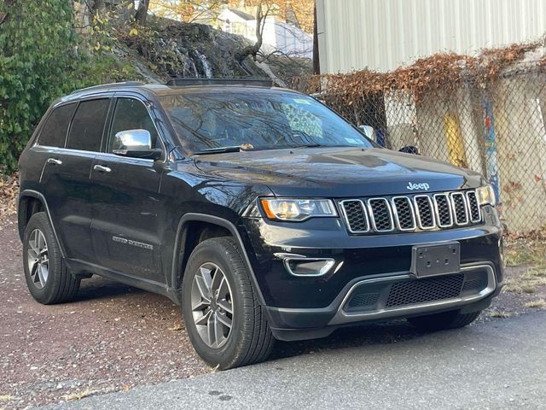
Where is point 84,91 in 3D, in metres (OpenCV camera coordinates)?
(-1.68, -1.01, 7.18)

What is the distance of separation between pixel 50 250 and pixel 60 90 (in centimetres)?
686

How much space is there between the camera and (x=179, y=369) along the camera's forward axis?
5148 millimetres

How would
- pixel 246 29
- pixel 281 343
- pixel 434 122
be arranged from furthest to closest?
pixel 246 29, pixel 434 122, pixel 281 343

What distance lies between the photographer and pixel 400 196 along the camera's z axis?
4.80 meters

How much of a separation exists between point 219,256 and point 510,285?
335cm

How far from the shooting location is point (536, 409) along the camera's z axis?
4.14 meters

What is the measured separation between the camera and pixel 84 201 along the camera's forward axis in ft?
21.1

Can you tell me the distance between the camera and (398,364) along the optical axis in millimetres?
4961

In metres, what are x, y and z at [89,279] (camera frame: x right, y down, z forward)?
(-1.92, 0.78, 8.37)

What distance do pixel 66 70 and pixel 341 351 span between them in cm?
993

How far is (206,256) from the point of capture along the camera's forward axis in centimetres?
506

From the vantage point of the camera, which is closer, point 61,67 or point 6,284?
point 6,284

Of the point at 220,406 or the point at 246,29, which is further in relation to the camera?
the point at 246,29

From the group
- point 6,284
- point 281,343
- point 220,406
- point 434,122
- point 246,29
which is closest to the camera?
point 220,406

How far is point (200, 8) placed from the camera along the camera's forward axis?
1128 inches

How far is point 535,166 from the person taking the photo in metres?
9.29

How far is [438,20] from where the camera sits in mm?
11070

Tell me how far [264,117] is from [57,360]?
230 centimetres

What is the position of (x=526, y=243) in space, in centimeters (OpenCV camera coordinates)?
(286, 44, 903)

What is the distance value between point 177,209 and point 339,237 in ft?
4.14

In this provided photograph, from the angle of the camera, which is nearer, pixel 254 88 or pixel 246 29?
pixel 254 88

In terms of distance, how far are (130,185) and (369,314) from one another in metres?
2.10
